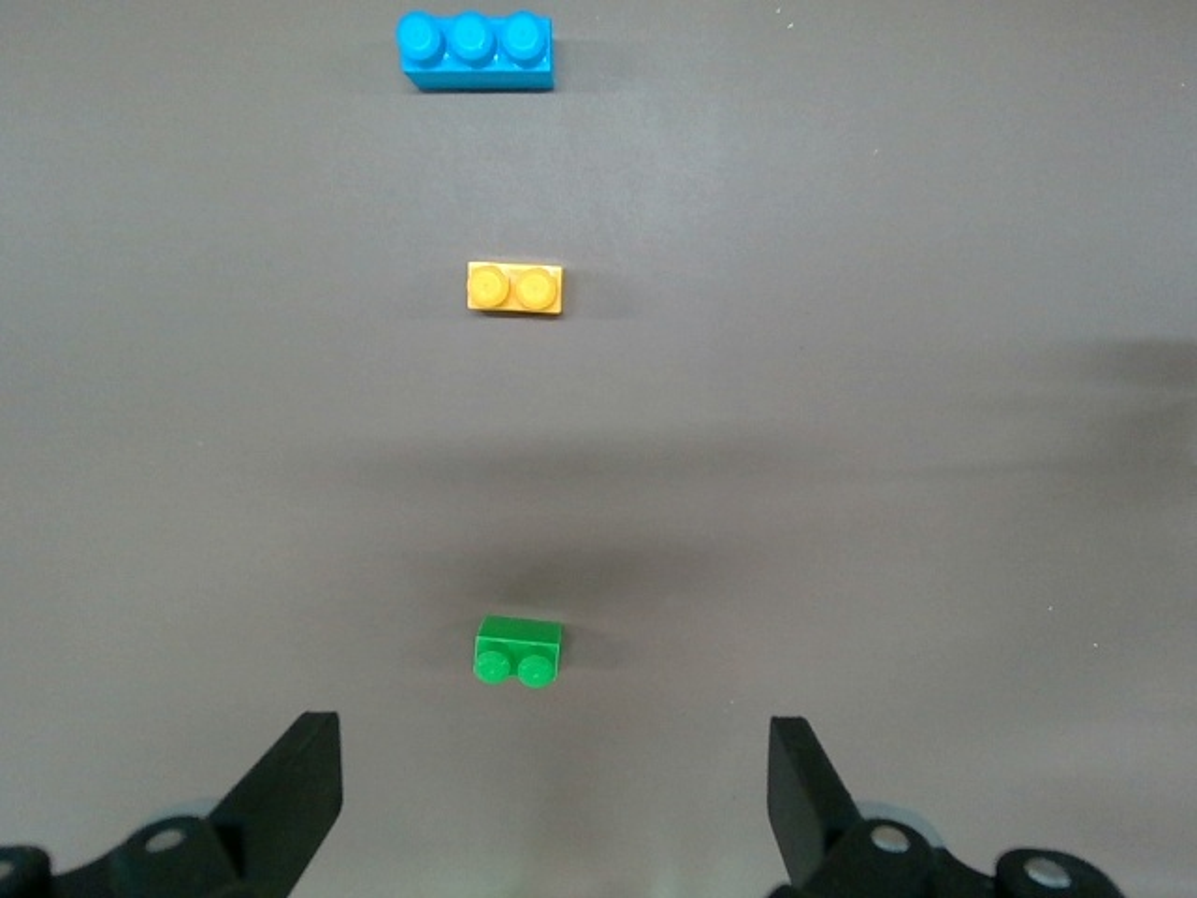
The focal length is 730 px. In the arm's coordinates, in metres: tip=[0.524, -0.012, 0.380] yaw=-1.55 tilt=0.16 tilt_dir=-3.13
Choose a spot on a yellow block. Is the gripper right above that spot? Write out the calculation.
Yellow block: pixel (500, 285)
Spot straight below the gripper: (590, 411)
Gap right in the image ≈ -0.057 m
Gap up in the image ≈ 0.093 m
Image right, in the arm's axes = (cos(yaw), sin(yaw)) = (cos(-1.55), sin(-1.55)) = (0.021, -1.000)
Image up, in the arm's axes = (-sin(yaw), cos(yaw)) = (1.000, 0.021)
Move = gap right × image right + gap up × image up = -0.057 × (0.021, -1.000) + 0.093 × (1.000, 0.021) = (0.092, 0.059) m
Target = tip + move = (0.524, -0.012) + (0.092, 0.059) = (0.616, 0.047) m
Distance to move = √(0.092² + 0.059²) = 0.109 m
Lined up (within 0.02 m)? 0.109 ≥ 0.02, so no
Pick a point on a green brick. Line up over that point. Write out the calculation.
Green brick: pixel (513, 646)
Spot straight below the gripper: (590, 411)
Gap right in the image ≈ -0.061 m
Gap up in the image ≈ -0.168 m
Image right, in the arm's axes = (cos(yaw), sin(yaw)) = (cos(-1.55), sin(-1.55)) = (0.021, -1.000)
Image up, in the arm's axes = (-sin(yaw), cos(yaw)) = (1.000, 0.021)
Move = gap right × image right + gap up × image up = -0.061 × (0.021, -1.000) + (-0.168) × (1.000, 0.021) = (-0.169, 0.057) m
Target = tip + move = (0.524, -0.012) + (-0.169, 0.057) = (0.355, 0.045) m
Distance to move = √((-0.169)² + 0.057²) = 0.178 m
Lined up already (within 0.02 m)? 0.178 ≥ 0.02, so no
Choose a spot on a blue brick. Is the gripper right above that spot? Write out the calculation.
Blue brick: pixel (472, 51)
Spot straight below the gripper: (590, 411)
Gap right in the image ≈ -0.066 m
Gap up in the image ≈ 0.233 m
Image right, in the arm's axes = (cos(yaw), sin(yaw)) = (cos(-1.55), sin(-1.55)) = (0.021, -1.000)
Image up, in the arm's axes = (-sin(yaw), cos(yaw)) = (1.000, 0.021)
Move = gap right × image right + gap up × image up = -0.066 × (0.021, -1.000) + 0.233 × (1.000, 0.021) = (0.232, 0.071) m
Target = tip + move = (0.524, -0.012) + (0.232, 0.071) = (0.756, 0.059) m
Distance to move = √(0.232² + 0.071²) = 0.243 m
Lined up (within 0.02 m)? 0.243 ≥ 0.02, so no
